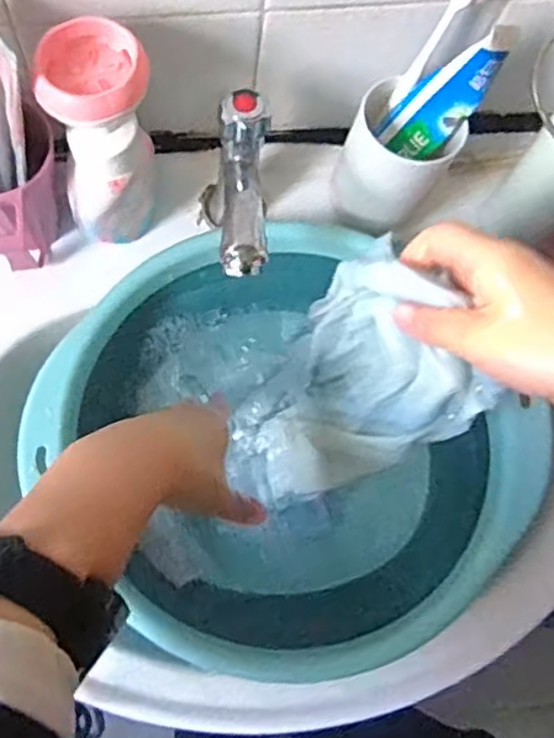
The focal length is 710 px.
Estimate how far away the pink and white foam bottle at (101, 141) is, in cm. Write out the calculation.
Edge pixels: (87, 15), (100, 241)
Physical size ≈ 14.8 cm
Size in the image = sqrt((100 - 87)^2 + (241 - 15)^2) = 226 px
Depth = focal length * physical size / size in the image = 710 * 14.8 / 226 = 46.5 cm
